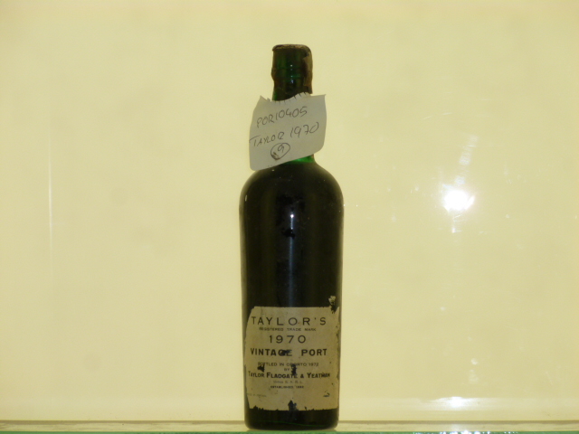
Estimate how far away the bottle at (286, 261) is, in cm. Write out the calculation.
Edges: (294, 45), (294, 429)
Physical size ≈ 29.7 cm
Size in pixels = 429 − 45 = 384 px
Focal length ≈ 2880 px
Depth = focal length × physical size ÷ size in pixels = 2880 × 29.7 ÷ 384 = 222.8 cm
